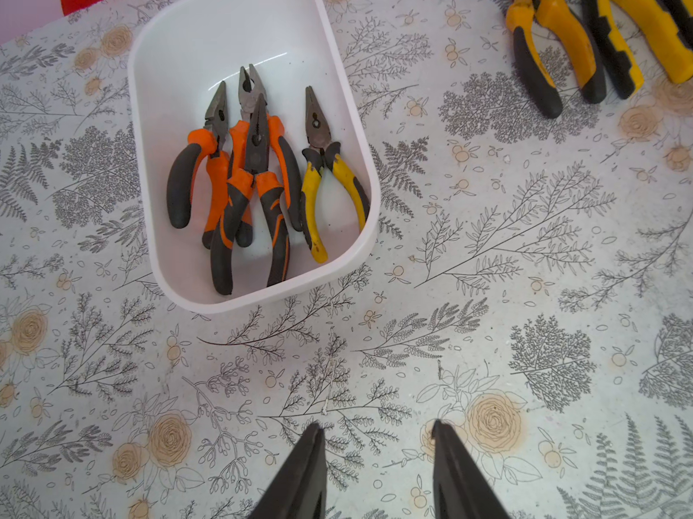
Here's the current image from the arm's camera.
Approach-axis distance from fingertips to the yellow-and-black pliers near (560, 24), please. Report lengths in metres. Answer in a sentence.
For the fingertips to be even with the yellow-and-black pliers near (560, 24), the arm must advance 0.232 m.
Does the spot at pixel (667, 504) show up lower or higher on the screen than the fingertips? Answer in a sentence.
The spot at pixel (667, 504) is lower in the photo.
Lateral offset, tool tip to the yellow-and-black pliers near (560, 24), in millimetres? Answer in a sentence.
The lateral move that lines the hand up with the yellow-and-black pliers near (560, 24) is 140 mm to the right.
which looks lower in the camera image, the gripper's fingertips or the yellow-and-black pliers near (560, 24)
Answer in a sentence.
The gripper's fingertips are lower in the camera image.
